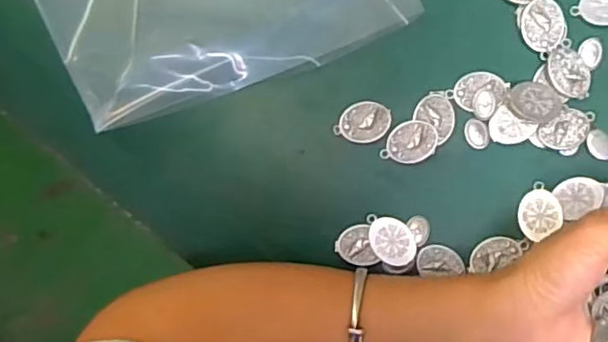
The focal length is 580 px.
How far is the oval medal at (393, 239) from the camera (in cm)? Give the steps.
Endpoints: (393, 217), (393, 267)
True size ≈ 3.1 cm
Apparent size = 267 - 217 = 50 px
Distance = focal length · true size / apparent size = 580 · 3.1 / 50 = 36.0 cm
